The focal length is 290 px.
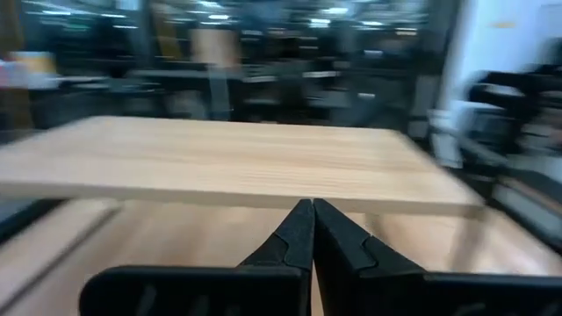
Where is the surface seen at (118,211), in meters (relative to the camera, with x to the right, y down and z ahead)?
(-0.280, 0.086, 0.479)

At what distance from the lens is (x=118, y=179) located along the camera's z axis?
0.21m

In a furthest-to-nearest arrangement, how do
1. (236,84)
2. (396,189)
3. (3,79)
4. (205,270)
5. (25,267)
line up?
(3,79), (236,84), (25,267), (396,189), (205,270)

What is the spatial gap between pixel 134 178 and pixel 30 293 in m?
0.22

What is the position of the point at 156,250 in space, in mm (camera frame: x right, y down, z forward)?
(-170, 121, 379)

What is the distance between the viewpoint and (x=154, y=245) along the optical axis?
0.39 meters

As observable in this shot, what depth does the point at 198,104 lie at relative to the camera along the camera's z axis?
1.19 meters

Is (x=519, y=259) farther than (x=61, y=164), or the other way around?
(x=519, y=259)

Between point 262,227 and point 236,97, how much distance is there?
787mm

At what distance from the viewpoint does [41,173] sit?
21.8 cm

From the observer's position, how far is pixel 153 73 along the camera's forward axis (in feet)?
3.81

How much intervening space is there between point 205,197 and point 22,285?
0.28 m

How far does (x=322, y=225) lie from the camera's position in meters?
0.08

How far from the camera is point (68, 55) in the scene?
2.57m

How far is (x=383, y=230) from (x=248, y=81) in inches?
33.25

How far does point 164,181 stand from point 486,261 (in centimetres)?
41.0

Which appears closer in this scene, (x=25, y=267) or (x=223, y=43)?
(x=25, y=267)

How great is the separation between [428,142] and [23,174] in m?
0.81

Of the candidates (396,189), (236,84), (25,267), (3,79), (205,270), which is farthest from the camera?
(3,79)

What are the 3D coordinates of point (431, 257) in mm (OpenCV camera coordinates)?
(198, 130, 378)

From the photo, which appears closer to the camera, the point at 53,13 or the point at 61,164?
the point at 61,164

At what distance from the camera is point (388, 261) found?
0.201 feet

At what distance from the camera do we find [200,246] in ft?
1.29
